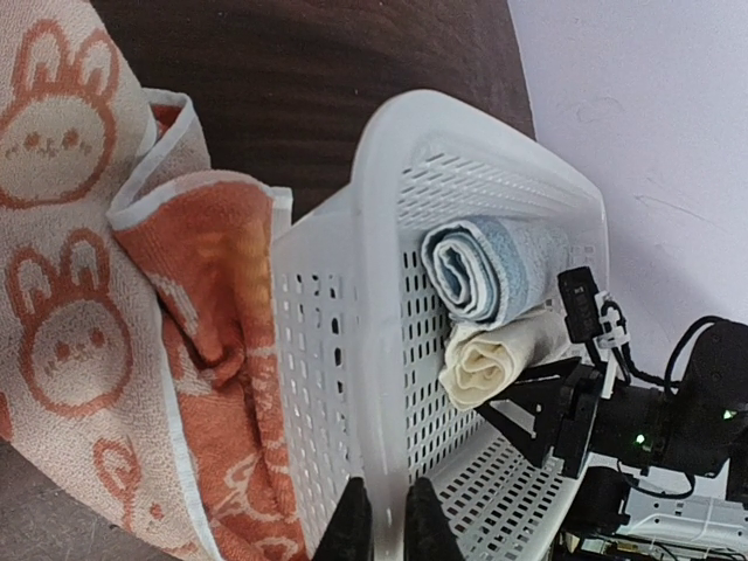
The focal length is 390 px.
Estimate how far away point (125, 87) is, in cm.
10.4
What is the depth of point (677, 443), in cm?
19.2
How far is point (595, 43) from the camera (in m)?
0.45
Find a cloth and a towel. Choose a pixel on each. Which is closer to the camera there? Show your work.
Cloth: pixel (142, 394), depth ≈ 12.1 cm
Towel: pixel (492, 268), depth ≈ 24.6 cm
Comparison: 12.1 < 24.6
Closer to the camera: cloth
